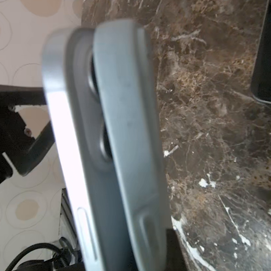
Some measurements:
Depth of the pale grey-blue phone case at (133, 130) from the viewer, in centimetres? Format: JSON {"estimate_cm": 5.7}
Does pixel (18, 17) lie beyond 25 centimetres of the camera? Format: JSON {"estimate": true}
Is distance camera to pixel (175, 11) smaller than 50 centimetres? Format: JSON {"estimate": true}
Is the camera closer to pixel (130, 249) than to pixel (241, 165)? Format: JSON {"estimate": true}
How far off is pixel (225, 213) from whoever took this picture, in centimetres? Format: JSON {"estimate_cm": 19.3}
